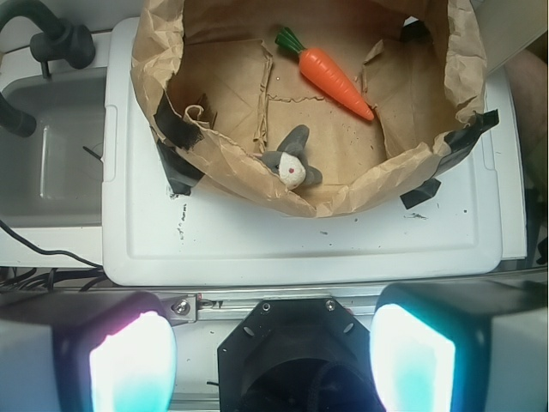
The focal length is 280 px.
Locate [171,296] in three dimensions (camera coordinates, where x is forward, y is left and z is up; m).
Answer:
(0.312, 0.099, -0.096)

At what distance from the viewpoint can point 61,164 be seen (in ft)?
1.27

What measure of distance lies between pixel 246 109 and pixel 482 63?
0.21 m

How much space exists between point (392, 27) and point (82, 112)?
1.334 ft

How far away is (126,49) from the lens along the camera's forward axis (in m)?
0.32

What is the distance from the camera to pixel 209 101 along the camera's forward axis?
0.30m

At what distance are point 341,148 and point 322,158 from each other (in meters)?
0.02

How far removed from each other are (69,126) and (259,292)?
13.82 inches

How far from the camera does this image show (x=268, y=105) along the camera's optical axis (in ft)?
0.98

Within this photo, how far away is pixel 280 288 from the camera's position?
311 mm

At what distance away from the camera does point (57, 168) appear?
1.266 feet

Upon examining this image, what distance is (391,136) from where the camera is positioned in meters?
0.29

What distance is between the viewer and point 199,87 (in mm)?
298

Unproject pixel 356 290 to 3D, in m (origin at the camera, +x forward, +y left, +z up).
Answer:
(0.309, -0.105, -0.088)
